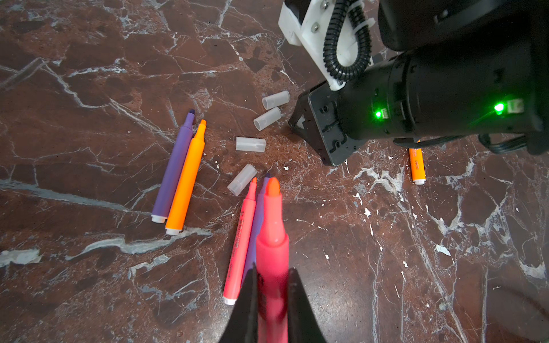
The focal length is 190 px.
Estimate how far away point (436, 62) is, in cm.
10.6
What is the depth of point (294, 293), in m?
0.07
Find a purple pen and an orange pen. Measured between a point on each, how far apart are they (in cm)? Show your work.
Purple pen: pixel (164, 198), depth ≈ 19.5 cm
Orange pen: pixel (180, 205), depth ≈ 19.8 cm
Gap across the image ≈ 1.6 cm
Depth gap = 19.8 - 19.5 = 0.3 cm
Distance = √(gap across the image² + depth gap²) = √(1.6² + 0.3²) = 1.6 cm
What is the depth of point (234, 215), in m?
0.22
